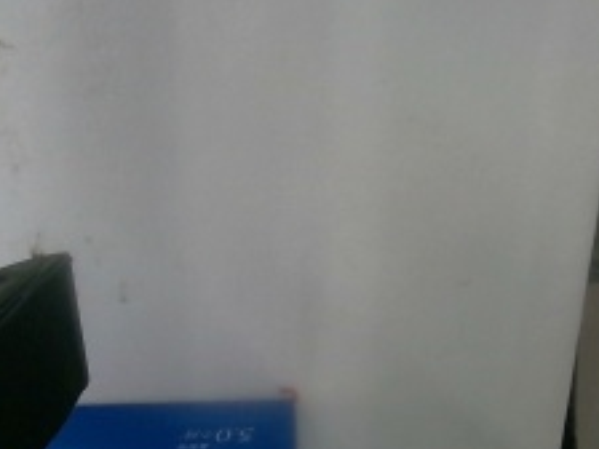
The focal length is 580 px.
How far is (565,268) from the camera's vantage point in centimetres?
27.3

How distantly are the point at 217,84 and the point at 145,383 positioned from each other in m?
0.15

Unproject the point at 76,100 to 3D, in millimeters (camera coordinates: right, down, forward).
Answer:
(-92, -51, 244)

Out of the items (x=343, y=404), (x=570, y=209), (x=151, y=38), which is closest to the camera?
(x=151, y=38)

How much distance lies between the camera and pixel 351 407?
29.2 centimetres

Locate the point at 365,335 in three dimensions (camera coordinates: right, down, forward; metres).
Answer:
(0.032, 0.054, 0.280)

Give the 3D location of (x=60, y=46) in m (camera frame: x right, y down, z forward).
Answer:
(-0.096, -0.071, 0.238)

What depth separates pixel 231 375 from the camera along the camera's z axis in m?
0.28

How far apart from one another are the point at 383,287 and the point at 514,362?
3.17 inches

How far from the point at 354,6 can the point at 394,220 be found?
0.09 m

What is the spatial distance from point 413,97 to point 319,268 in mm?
86

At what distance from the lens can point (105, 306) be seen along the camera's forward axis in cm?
27.1

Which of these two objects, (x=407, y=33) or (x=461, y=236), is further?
(x=461, y=236)

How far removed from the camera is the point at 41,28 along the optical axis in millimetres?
235

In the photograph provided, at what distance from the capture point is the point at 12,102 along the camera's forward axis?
0.799ft

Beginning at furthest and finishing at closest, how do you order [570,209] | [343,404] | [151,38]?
[343,404] → [570,209] → [151,38]

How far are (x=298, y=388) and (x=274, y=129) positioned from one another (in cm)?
12.9

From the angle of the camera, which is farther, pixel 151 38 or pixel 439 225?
pixel 439 225

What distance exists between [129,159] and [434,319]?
0.522 feet

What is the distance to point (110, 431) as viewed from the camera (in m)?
0.27

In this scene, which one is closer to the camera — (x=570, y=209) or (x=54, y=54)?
(x=54, y=54)

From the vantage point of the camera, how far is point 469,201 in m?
0.26

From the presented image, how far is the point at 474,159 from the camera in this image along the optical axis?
256 millimetres
